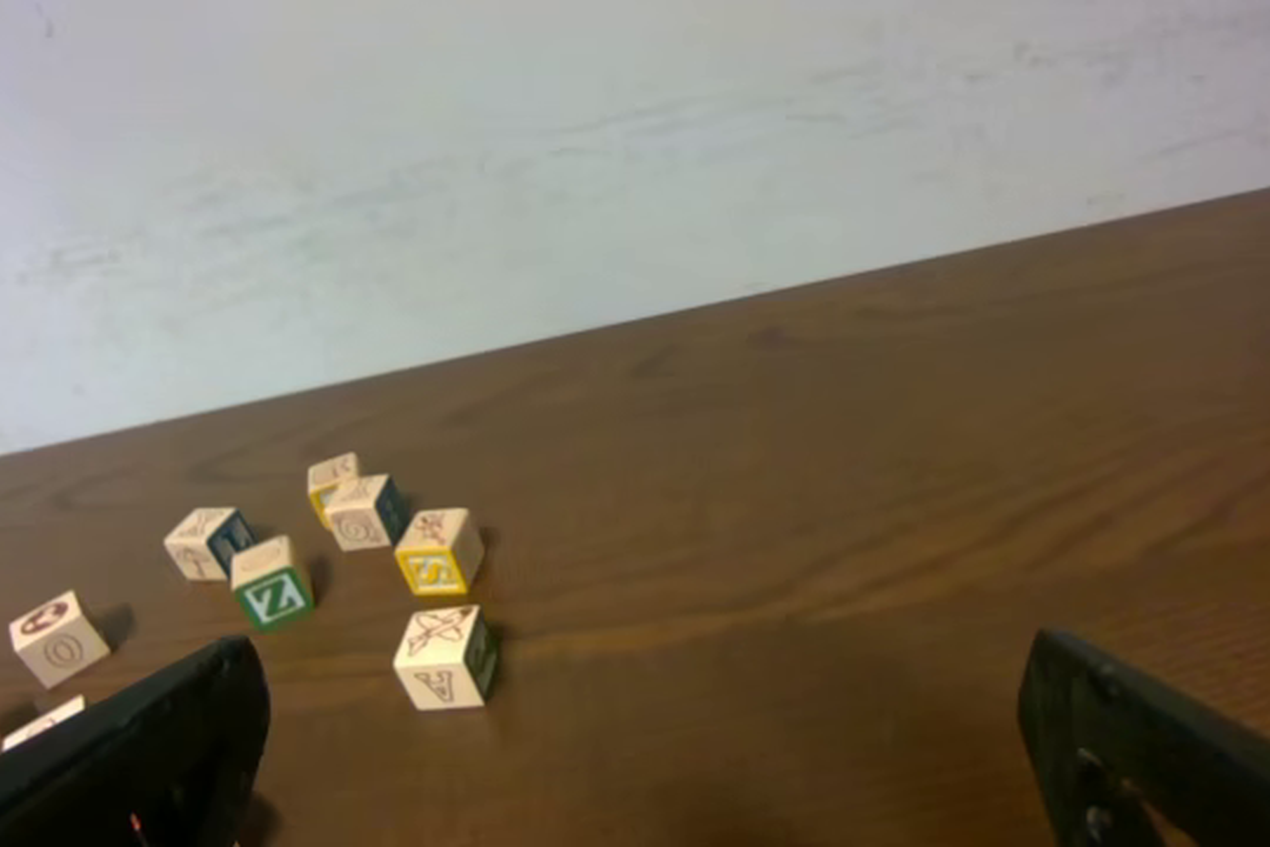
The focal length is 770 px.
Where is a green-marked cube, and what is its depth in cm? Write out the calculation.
Location: (271, 584)
Opposite edges: (252, 547), (290, 623)
Apparent span = √((290 - 252)² + (623 - 547)²) = 85 px
True span ≈ 4.3 cm
Depth = focal length · true span / apparent span = 770 · 4.3 / 85 = 39.0 cm
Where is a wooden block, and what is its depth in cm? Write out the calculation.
Location: (438, 551)
Opposite edges: (396, 551), (483, 551)
Apparent span = 483 - 396 = 87 px
True span ≈ 4.2 cm
Depth = focal length · true span / apparent span = 770 · 4.2 / 87 = 37.2 cm
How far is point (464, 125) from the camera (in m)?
0.528
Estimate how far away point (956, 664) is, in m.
0.284
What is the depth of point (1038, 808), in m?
0.233
